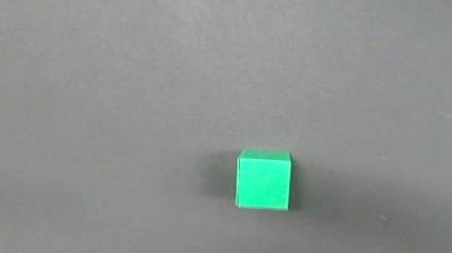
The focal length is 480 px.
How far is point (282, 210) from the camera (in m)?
0.366
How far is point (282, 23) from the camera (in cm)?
33.5
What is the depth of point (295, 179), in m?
0.360
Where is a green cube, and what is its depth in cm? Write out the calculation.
Position in the image: (263, 181)
Endpoints: (263, 150), (263, 208)
Span in the image = 208 - 150 = 58 px
Real span ≈ 4.1 cm
Depth = focal length · real span / span in the image = 480 · 4.1 / 58 = 33.9 cm
